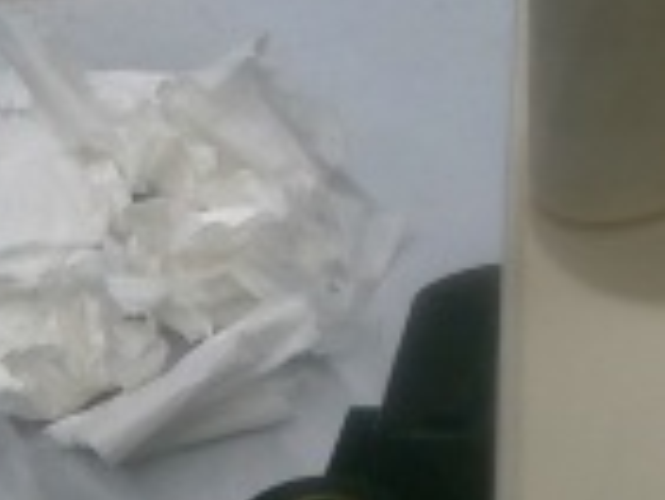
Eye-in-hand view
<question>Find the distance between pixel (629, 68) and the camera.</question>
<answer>7.9 centimetres.</answer>
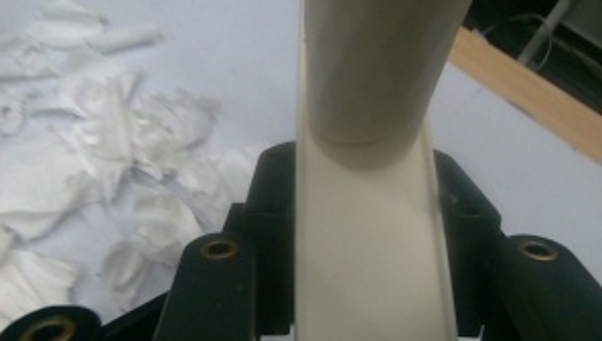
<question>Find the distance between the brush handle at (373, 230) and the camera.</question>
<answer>8.3 centimetres.</answer>
